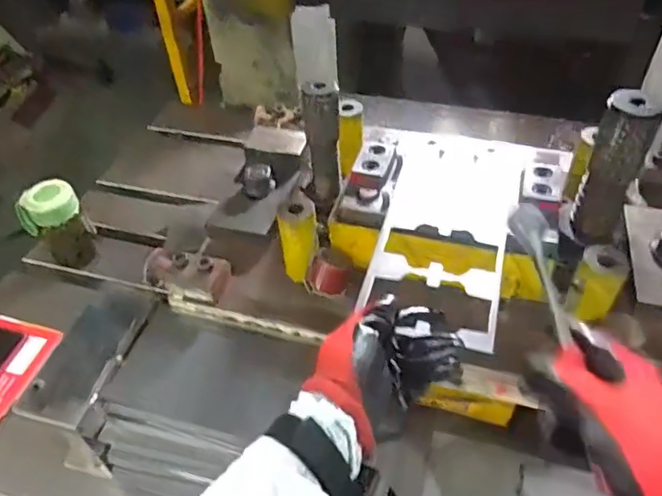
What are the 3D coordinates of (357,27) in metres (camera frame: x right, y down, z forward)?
(0.098, -0.824, 2.001)

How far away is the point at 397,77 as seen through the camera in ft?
7.344

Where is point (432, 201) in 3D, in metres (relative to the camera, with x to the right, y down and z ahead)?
(0.108, -0.050, 0.566)

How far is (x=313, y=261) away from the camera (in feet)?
1.909

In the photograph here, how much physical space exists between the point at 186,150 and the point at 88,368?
0.637 metres

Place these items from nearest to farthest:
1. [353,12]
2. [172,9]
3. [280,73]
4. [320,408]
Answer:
[320,408] → [280,73] → [172,9] → [353,12]

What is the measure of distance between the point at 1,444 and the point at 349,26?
1.769 m

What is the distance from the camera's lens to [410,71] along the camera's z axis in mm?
2365

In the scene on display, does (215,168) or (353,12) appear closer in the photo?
(215,168)

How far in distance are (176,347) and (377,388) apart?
0.914 feet

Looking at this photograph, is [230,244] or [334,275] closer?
[334,275]

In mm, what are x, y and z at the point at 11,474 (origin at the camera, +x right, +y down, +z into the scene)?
(-385, 274, 646)

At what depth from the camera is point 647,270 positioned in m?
0.576

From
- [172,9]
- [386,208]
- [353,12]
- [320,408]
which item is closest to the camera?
[320,408]

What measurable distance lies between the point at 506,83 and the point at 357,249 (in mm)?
1568

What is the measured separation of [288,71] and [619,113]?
70.4cm

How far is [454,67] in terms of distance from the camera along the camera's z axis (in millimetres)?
2059

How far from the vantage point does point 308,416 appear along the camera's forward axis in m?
0.356

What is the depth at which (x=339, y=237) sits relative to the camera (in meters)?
0.601

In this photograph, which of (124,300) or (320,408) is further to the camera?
(124,300)

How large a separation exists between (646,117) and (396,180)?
0.243 meters

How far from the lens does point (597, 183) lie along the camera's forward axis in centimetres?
52.8

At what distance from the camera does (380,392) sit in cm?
39.9
